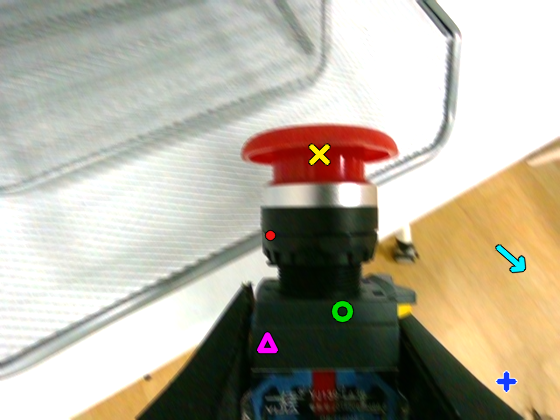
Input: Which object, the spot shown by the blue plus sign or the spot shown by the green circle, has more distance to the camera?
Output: The spot shown by the blue plus sign
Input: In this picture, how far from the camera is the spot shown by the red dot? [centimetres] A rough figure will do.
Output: Approximately 8 cm
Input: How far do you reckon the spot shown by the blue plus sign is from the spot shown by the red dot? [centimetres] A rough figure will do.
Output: Approximately 113 cm
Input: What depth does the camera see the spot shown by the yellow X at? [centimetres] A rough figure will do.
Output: Approximately 8 cm
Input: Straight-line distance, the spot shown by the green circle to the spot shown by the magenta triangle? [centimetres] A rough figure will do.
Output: Approximately 2 cm
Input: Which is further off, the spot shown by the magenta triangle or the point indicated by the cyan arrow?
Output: The point indicated by the cyan arrow
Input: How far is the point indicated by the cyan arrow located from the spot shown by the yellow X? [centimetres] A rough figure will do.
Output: Approximately 124 cm
